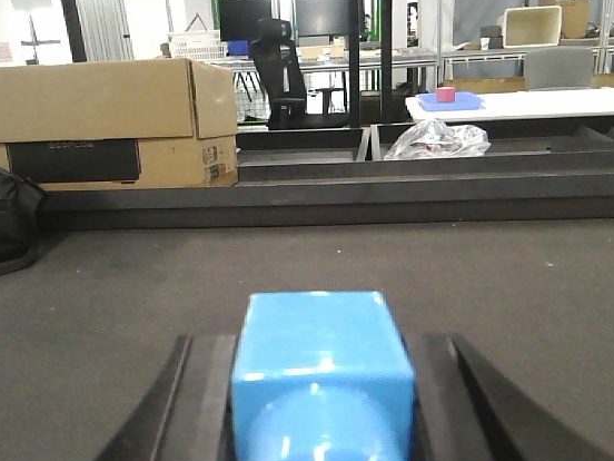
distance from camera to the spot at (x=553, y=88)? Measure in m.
It's 2.713 metres away.
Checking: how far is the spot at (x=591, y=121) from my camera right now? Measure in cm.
I'd say 172.3 centimetres.
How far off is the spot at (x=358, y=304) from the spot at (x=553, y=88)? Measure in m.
~2.957 metres
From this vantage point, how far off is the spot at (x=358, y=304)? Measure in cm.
I'd estimate 11.1 centimetres.
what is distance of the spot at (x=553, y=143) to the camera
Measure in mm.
I'd say 1606 millimetres.
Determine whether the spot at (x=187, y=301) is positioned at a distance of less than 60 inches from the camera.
Yes.
